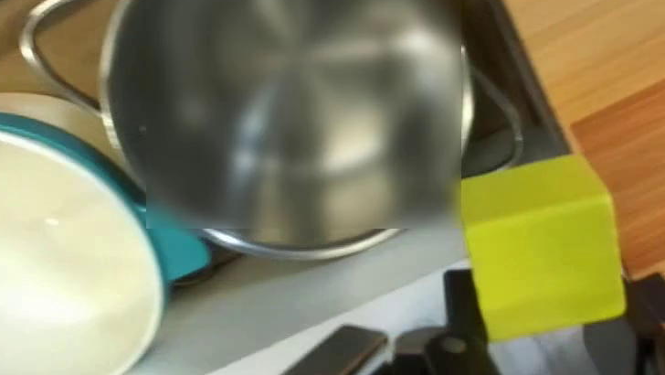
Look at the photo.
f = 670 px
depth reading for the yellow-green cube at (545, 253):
13.0 centimetres
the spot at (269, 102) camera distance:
24.8 centimetres
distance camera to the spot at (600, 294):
13.1 centimetres
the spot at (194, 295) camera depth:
32.3 centimetres
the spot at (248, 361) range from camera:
25.1 centimetres
